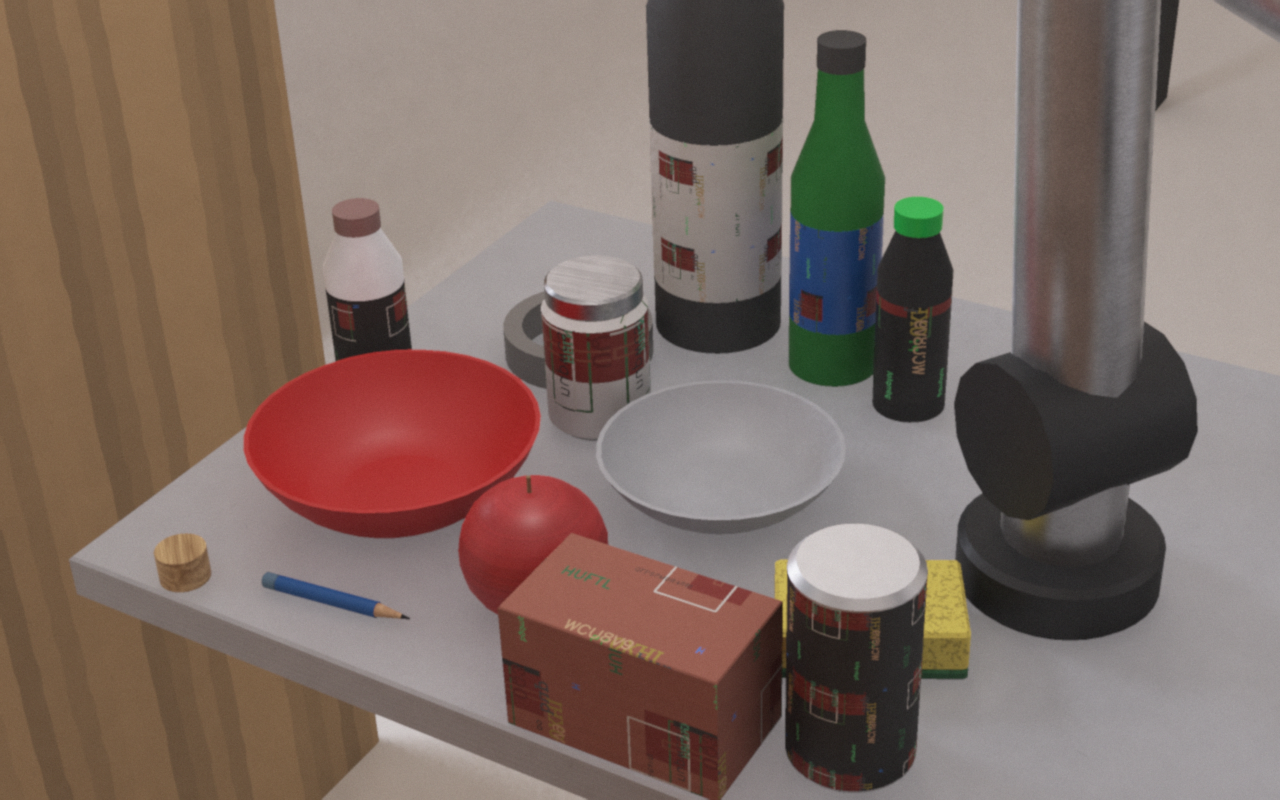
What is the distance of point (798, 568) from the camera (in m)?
0.886

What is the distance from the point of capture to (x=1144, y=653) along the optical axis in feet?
3.322

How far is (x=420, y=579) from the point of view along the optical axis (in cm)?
108.7

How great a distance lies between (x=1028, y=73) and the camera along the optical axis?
908 millimetres

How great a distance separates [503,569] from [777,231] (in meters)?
0.369

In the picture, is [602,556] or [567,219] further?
[567,219]

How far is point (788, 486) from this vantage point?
1.145 m

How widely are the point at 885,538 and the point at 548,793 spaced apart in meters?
1.097

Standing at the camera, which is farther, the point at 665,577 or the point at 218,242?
the point at 218,242

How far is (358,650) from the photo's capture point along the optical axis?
3.397 ft

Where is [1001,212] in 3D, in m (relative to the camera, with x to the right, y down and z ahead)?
(0.571, -0.296, 2.981)

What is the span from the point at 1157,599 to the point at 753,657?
26.2 cm

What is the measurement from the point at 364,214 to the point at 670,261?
209 millimetres

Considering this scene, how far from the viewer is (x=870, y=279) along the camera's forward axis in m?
1.213

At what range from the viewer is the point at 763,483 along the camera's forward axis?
1.150 m

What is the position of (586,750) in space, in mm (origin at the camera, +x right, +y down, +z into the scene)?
(-27, 178, 959)

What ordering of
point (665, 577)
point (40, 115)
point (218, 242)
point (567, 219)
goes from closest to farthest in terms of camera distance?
1. point (665, 577)
2. point (40, 115)
3. point (567, 219)
4. point (218, 242)
